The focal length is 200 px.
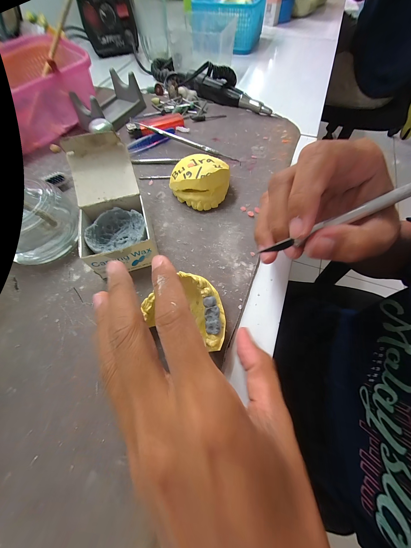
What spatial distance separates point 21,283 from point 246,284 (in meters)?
0.200

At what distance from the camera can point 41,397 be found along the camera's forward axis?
138 mm

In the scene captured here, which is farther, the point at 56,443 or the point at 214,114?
the point at 214,114

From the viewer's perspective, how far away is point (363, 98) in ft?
3.010

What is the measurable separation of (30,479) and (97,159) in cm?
23.3

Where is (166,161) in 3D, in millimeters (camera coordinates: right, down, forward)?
(-49, -142, 248)

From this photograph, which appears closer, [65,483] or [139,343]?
[139,343]

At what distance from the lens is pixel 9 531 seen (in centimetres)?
10.7

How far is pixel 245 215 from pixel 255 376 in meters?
0.152

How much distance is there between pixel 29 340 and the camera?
6.09 inches

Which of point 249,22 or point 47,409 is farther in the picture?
point 249,22

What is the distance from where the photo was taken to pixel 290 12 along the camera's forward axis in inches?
19.67

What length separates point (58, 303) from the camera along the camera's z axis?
16.8 cm

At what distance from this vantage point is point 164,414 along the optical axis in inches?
3.05

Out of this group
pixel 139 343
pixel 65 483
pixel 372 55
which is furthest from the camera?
pixel 372 55

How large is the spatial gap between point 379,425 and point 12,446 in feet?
1.029

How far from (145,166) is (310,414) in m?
0.415

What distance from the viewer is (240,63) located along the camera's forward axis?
0.406 metres

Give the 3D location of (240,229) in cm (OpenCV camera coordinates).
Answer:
(3.5, -4.5, 19.8)

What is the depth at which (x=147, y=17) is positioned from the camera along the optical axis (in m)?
0.379

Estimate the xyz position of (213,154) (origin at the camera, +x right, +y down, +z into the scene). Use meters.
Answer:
(0.010, -0.154, 0.255)

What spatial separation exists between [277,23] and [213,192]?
635 millimetres

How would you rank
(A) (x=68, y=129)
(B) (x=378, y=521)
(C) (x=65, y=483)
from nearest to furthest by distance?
1. (C) (x=65, y=483)
2. (B) (x=378, y=521)
3. (A) (x=68, y=129)
